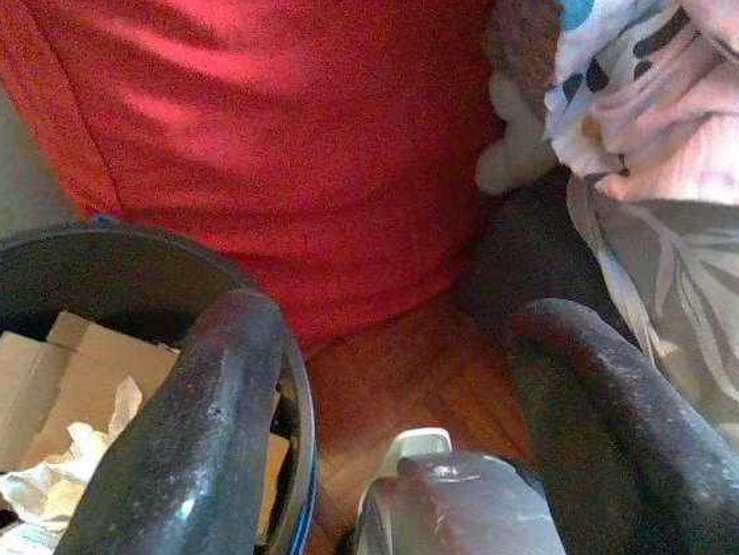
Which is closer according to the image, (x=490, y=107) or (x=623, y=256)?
(x=623, y=256)

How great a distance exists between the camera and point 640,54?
1.033ft

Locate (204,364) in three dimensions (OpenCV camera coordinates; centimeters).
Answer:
(-2.2, 1.2, 6.9)

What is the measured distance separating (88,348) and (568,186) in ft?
1.449

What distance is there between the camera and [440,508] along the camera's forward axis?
0.638 feet

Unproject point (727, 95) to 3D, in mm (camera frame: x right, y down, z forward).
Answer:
(182, -93, 275)

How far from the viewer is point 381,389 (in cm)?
63.6

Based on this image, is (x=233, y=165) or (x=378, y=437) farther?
(x=378, y=437)

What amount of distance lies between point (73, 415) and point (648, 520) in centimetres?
46.8

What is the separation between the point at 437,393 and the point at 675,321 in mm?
307

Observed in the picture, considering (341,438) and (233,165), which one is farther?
(341,438)

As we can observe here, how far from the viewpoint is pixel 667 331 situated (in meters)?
0.401

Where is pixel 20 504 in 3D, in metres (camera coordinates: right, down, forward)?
(-0.268, 0.174, 0.390)

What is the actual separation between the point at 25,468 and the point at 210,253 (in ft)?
0.741

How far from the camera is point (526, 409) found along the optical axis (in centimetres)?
10.0

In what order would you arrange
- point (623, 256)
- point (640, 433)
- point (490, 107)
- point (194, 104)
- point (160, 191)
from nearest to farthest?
point (640, 433)
point (194, 104)
point (160, 191)
point (623, 256)
point (490, 107)

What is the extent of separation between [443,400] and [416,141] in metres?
0.312

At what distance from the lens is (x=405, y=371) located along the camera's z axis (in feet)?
2.130

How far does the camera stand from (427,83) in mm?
451

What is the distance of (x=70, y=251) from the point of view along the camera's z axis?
38.4 centimetres

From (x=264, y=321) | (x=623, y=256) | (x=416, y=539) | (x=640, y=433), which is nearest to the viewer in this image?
(x=640, y=433)

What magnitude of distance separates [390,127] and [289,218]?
11.4cm

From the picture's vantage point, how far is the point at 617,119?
32.9 cm
